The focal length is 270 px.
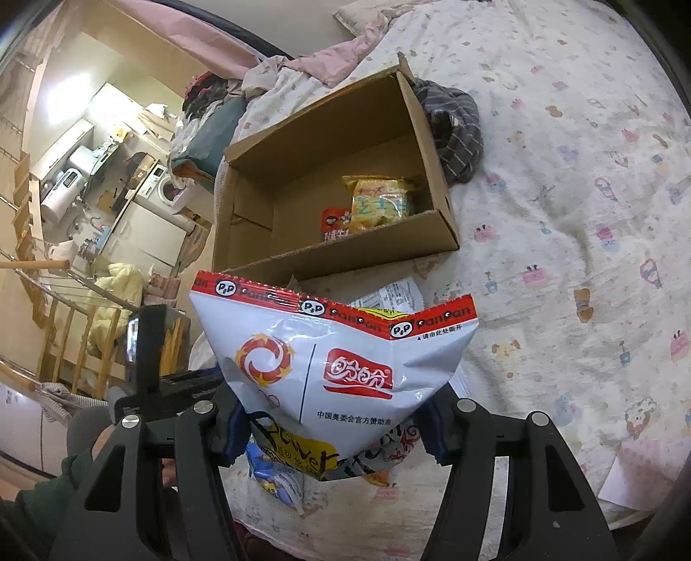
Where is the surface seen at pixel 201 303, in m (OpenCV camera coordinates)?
(-0.045, 0.005, 0.083)

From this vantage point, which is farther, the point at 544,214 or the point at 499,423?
the point at 544,214

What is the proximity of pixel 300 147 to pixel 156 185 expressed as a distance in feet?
9.413

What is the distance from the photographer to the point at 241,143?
386 millimetres

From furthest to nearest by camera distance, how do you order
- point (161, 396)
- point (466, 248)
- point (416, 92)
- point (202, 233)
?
point (202, 233) > point (416, 92) > point (466, 248) > point (161, 396)

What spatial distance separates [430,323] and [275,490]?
0.672 ft

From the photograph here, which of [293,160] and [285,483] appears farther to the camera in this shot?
[293,160]

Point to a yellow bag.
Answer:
[380,202]

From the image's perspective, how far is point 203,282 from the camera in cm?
8.4

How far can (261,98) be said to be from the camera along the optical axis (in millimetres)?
617

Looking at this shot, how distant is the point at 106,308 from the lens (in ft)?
4.887

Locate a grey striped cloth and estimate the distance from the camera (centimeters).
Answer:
(454, 128), 23.0 centimeters

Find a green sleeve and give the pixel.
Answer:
(43, 488)

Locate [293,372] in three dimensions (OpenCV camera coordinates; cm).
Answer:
(-1.2, 2.5, 7.6)

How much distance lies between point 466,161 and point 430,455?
11.37 inches

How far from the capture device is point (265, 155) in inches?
13.48

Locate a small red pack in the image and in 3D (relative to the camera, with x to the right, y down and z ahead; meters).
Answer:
(334, 222), at (0.000, -0.085, 0.340)

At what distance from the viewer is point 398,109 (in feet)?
0.849

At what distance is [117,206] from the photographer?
2.098 metres

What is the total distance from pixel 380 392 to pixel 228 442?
49 mm

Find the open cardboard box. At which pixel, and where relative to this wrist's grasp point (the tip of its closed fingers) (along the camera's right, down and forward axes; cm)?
[337,254], offset (0.1, -6.7, 11.9)

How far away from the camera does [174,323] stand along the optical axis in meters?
1.441
